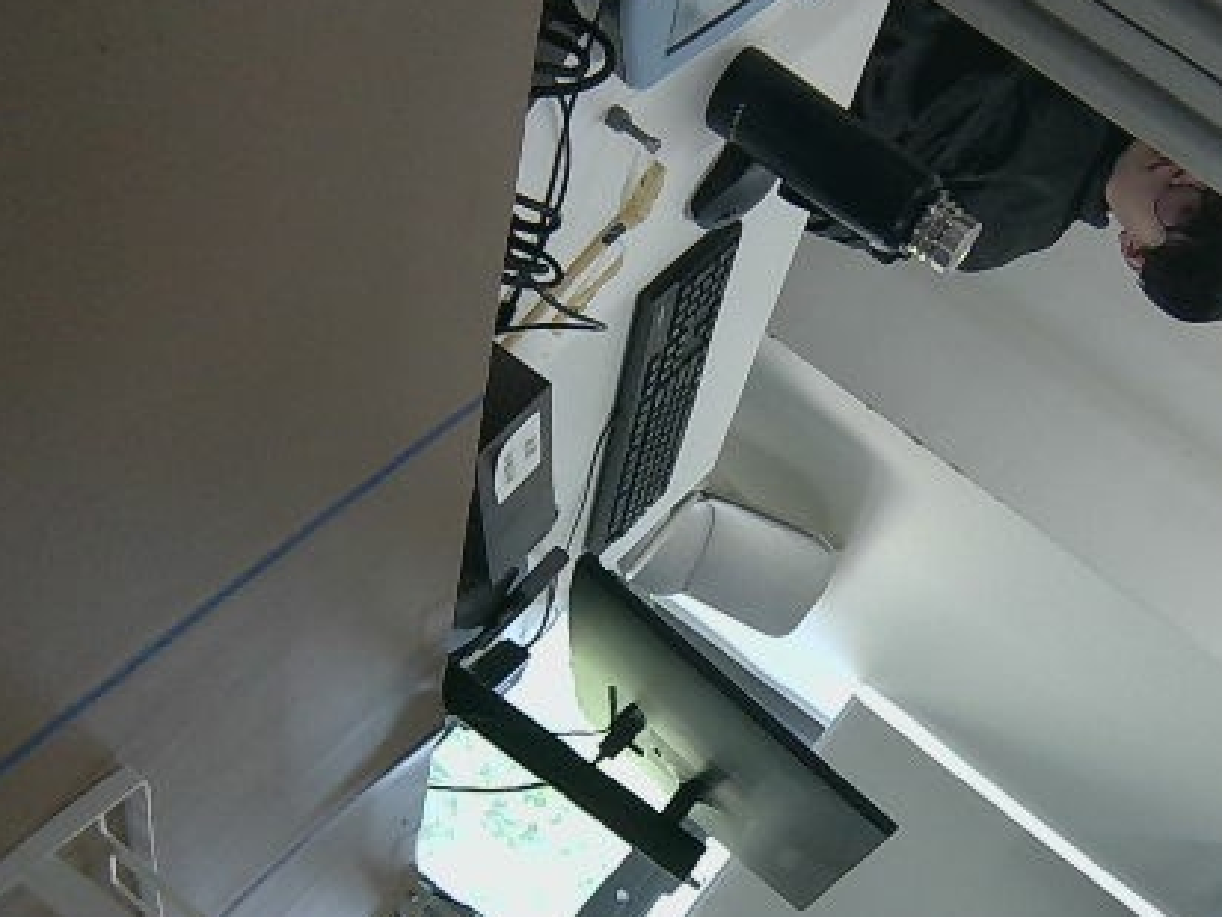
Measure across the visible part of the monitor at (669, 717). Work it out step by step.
True size ~ 31.4 cm
Endpoints: (571, 629), (844, 875)
Apparent size = sqrt((844 - 571)**2 + (875 - 629)**2) = 367 px
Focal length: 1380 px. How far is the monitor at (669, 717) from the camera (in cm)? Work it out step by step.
Distance = focal length * true size / apparent size = 1380 * 31.4 / 367 = 118.1 cm
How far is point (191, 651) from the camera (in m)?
0.683
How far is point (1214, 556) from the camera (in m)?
2.417
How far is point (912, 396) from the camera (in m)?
2.439
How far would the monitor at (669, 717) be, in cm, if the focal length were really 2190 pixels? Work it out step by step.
Distance = focal length * true size / apparent size = 2190 * 31.4 / 367 = 187.4 cm
